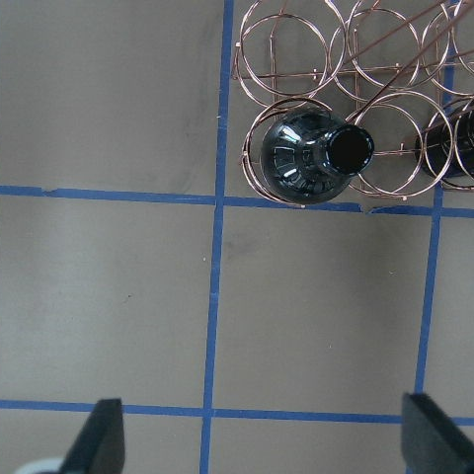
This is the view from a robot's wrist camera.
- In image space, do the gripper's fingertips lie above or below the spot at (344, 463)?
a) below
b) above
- b
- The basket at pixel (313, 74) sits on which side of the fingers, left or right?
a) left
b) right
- b
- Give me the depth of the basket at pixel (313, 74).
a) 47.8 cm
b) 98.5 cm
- a
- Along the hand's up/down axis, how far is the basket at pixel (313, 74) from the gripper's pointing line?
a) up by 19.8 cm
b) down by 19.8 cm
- a
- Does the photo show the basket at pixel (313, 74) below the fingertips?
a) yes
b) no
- b
